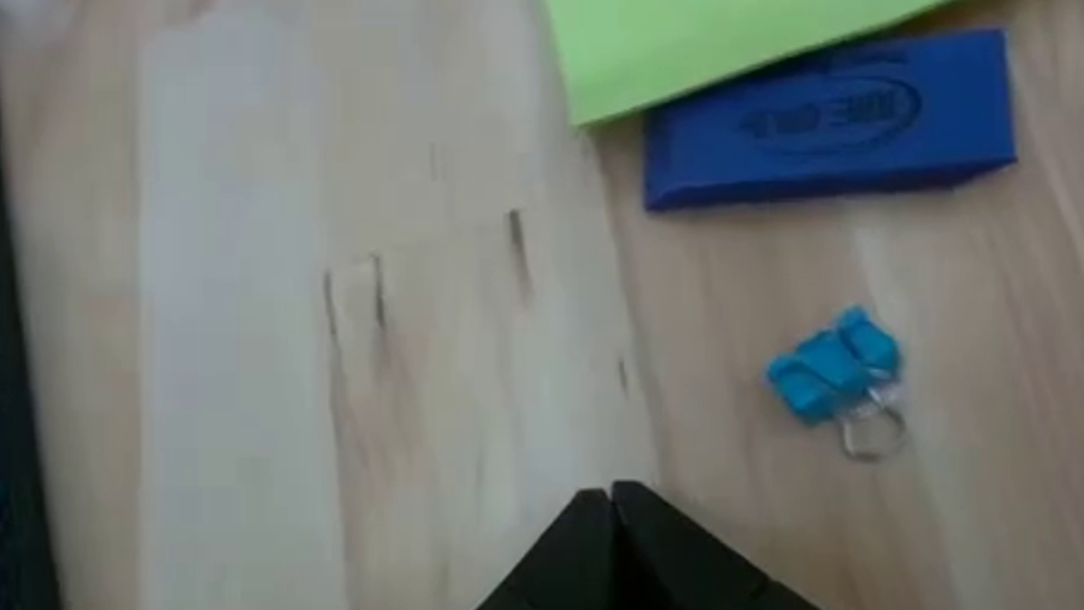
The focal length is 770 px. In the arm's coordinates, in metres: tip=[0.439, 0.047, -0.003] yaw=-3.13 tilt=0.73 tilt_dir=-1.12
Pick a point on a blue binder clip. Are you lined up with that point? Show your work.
Blue binder clip: at (835, 370)
Spot straight below the gripper: (616, 522)
Gap right in the image ≈ 0.031 m
Gap up in the image ≈ 0.017 m
Image right, in the arm's axes = (cos(yaw), sin(yaw)) = (cos(-3.13), sin(-3.13)) = (-1.000, -0.012)
Image up, in the arm's axes = (-sin(yaw), cos(yaw)) = (0.012, -1.000)
Move = gap right · image right + gap up · image up = 0.031 · (-1.000, -0.012) + 0.017 · (0.012, -1.000) = (-0.031, -0.017) m
Goal = tip + move = (0.439, 0.047) + (-0.031, -0.017) = (0.408, 0.030) m
Length of the move = √((-0.031)² + (-0.017)²) = 0.035 m
Lined up (within 0.02 m)? 0.035 ≥ 0.02, so no
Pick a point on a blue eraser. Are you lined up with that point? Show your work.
Blue eraser: at (825, 117)
Spot straight below the gripper: (616, 522)
Gap right in the image ≈ 0.034 m
Gap up in the image ≈ 0.051 m
Image right, in the arm's axes = (cos(yaw), sin(yaw)) = (cos(-3.13), sin(-3.13)) = (-1.000, -0.012)
Image up, in the arm's axes = (-sin(yaw), cos(yaw)) = (0.012, -1.000)
Move = gap right · image right + gap up · image up = 0.034 · (-1.000, -0.012) + 0.051 · (0.012, -1.000) = (-0.033, -0.051) m
Goal = tip + move = (0.439, 0.047) + (-0.033, -0.051) = (0.406, -0.004) m
Length of the move = √((-0.033)² + (-0.051)²) = 0.061 m
Lined up (within 0.02 m)? 0.061 ≥ 0.02, so no
